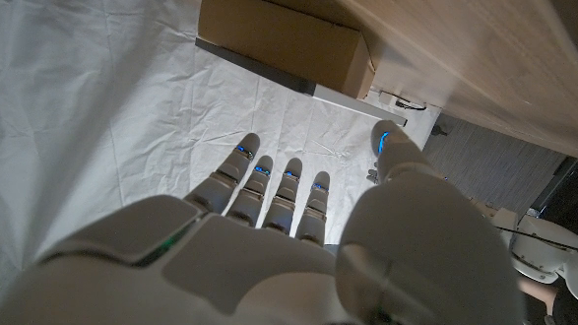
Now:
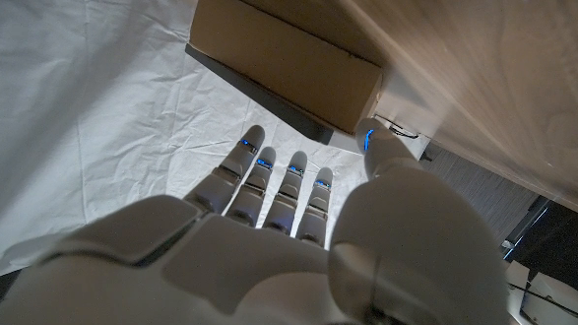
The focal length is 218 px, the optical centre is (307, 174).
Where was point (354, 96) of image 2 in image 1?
[339, 59]
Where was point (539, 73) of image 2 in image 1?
[453, 7]
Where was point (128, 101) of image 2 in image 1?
[150, 102]
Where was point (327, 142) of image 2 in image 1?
[312, 92]
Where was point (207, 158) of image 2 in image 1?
[223, 148]
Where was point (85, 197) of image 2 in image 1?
[122, 192]
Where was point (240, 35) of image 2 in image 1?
[240, 22]
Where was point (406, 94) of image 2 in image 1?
[391, 56]
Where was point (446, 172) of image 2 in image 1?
[463, 145]
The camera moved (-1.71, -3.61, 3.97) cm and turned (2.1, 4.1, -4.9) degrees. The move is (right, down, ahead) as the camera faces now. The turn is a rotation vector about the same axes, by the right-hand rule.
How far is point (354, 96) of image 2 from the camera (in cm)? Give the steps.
In image 1: (339, 59)
Lens distortion: small, but non-square pixels can throw off triangulation
Depth by eye ≈ 20.4 cm
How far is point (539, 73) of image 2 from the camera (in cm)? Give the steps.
In image 1: (453, 7)
Lens distortion: small, but non-square pixels can throw off triangulation
Depth by eye ≈ 9.2 cm
